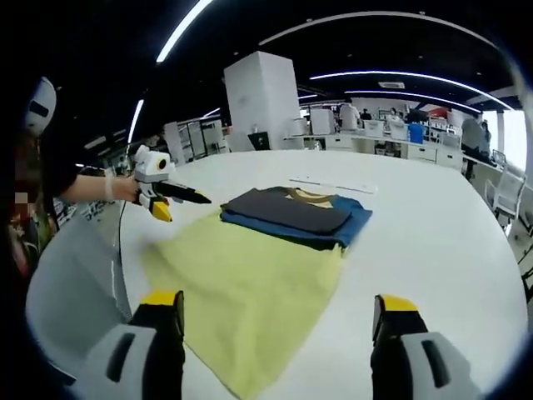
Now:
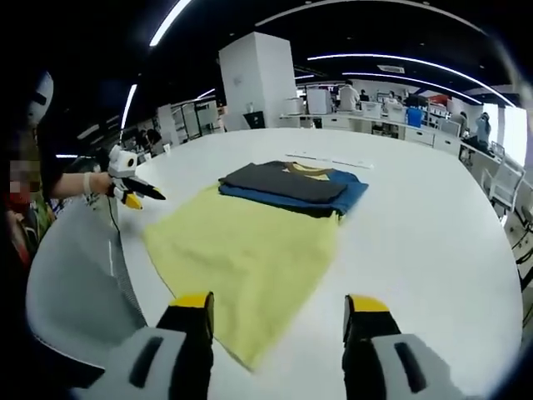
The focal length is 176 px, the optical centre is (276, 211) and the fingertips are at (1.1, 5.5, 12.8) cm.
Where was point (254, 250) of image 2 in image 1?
[254, 283]
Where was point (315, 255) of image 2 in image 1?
[316, 289]
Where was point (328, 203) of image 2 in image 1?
[331, 235]
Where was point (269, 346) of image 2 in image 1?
[267, 383]
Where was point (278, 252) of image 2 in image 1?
[278, 287]
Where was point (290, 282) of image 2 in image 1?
[289, 318]
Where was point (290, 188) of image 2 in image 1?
[292, 218]
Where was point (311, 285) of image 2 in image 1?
[311, 322]
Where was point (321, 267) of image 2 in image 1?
[322, 303]
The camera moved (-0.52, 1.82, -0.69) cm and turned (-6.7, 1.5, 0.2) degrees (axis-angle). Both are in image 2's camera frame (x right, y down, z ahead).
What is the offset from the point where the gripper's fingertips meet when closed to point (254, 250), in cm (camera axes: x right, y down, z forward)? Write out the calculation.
Same point in image 1: (254, 283)
Lens distortion: too large to triangulate
Depth: about 24.0 cm
Right of the camera = (x - centre x) * depth / focal length = (254 - 276) * 24.0 / 176 = -3.0 cm
Down from the camera = (y - centre y) * depth / focal length = (250 - 211) * 24.0 / 176 = 5.3 cm
From the fingertips = (right, down, depth) - fingertips = (-3.0, 5.3, 24.0) - (1.1, 5.5, 12.8) = (-4.1, -0.2, 11.2) cm
Between the fingers? no
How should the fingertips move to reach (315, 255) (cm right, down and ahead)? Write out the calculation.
Same point in image 1: (316, 289)
Lens distortion: too large to triangulate
Depth: about 21.7 cm
Right of the camera: about 5.0 cm
Down from the camera: about 5.6 cm
From the fingertips = (right, down, depth) - fingertips = (5.0, 5.6, 21.7) - (1.1, 5.5, 12.8) = (3.9, 0.1, 8.9) cm
Between the fingers? no
